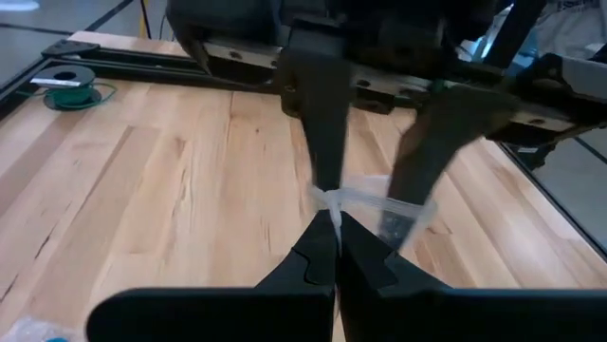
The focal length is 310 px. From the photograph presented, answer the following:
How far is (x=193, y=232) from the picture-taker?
0.298 meters

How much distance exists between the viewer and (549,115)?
0.430 ft

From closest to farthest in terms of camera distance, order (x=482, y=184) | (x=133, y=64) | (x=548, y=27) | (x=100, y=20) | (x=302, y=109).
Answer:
(x=302, y=109) < (x=482, y=184) < (x=133, y=64) < (x=548, y=27) < (x=100, y=20)

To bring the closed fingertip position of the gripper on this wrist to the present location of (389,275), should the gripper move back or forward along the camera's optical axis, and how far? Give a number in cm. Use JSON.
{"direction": "back", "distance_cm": 4.7}

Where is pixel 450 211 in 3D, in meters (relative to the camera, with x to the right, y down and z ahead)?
(0.180, 0.047, 0.380)

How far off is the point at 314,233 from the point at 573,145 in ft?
8.890

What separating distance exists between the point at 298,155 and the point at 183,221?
0.172 metres

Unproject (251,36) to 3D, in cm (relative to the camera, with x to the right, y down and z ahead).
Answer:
(-2.3, -5.7, 12.8)

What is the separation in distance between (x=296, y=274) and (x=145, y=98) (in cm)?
47.9

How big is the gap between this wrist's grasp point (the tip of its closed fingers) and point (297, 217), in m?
0.228

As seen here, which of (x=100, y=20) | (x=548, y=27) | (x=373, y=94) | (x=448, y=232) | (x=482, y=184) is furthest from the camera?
(x=100, y=20)

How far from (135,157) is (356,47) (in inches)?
12.97

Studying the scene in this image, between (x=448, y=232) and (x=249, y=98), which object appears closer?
(x=448, y=232)

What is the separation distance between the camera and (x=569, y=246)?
36.9cm

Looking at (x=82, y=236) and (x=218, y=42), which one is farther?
(x=82, y=236)

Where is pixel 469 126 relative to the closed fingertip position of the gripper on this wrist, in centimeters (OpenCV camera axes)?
(5.4, -3.8, 1.1)

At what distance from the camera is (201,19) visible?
118 mm

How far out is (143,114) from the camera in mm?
427

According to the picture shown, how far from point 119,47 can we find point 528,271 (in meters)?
0.690

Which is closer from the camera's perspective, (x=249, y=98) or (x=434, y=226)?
(x=434, y=226)

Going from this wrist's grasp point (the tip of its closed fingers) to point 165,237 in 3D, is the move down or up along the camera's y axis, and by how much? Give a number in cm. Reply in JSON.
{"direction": "down", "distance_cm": 4.1}

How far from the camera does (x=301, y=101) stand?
0.121 meters

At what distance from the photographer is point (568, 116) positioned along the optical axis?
130 mm

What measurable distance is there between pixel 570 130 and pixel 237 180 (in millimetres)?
301

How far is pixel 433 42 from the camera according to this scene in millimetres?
112

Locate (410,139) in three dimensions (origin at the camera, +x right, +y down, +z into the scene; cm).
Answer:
(4.4, -1.5, 12.9)

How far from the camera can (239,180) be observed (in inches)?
14.19
